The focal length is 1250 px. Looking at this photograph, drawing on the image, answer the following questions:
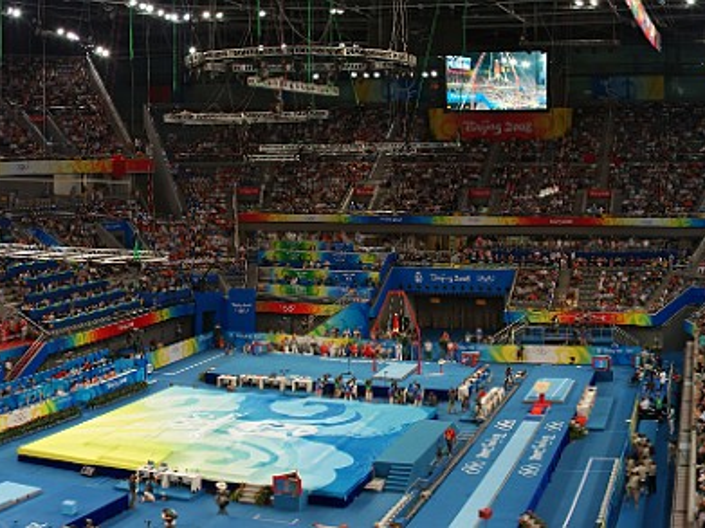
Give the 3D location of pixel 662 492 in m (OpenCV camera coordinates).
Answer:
(7.56, 5.58, 30.74)

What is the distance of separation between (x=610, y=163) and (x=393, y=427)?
97.7 ft

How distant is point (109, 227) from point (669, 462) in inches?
1332

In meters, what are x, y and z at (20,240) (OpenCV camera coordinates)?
(-14.11, -1.00, 53.01)

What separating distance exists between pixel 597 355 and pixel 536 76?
17467mm

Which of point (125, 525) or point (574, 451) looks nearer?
point (125, 525)

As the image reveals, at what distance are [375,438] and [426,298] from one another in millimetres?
23090

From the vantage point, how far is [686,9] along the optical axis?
5619 centimetres

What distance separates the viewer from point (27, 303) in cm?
4686

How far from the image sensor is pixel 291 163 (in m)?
67.9

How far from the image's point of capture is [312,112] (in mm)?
40731

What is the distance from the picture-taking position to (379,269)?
189 ft

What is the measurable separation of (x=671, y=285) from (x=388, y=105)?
21.9 meters

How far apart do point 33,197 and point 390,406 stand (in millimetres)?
26675

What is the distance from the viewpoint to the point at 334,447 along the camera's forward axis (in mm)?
34779

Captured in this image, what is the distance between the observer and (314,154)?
67534mm

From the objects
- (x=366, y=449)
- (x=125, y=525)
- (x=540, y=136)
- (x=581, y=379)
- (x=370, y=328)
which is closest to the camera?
(x=125, y=525)

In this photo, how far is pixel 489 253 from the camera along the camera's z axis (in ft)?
196

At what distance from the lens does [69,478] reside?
32.2 m

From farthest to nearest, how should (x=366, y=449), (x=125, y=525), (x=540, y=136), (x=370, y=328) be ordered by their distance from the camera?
(x=540, y=136)
(x=370, y=328)
(x=366, y=449)
(x=125, y=525)

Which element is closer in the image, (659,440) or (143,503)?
(143,503)

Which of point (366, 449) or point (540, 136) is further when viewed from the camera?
point (540, 136)

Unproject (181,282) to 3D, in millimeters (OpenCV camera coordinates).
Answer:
(-7478, 787, 54565)
